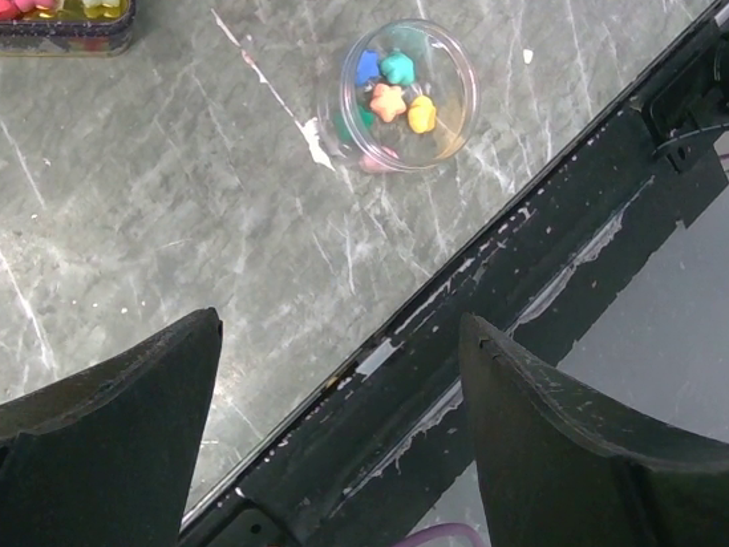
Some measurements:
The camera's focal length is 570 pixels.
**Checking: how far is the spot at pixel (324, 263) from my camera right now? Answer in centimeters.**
36.7 cm.

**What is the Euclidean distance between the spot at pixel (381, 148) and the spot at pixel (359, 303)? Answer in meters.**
0.104 m.

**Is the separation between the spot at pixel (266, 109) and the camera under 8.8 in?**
No.

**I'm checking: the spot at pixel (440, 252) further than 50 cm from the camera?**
No.

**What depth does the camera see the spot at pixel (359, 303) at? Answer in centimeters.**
38.0 cm.

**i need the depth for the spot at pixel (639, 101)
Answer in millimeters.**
455 mm.

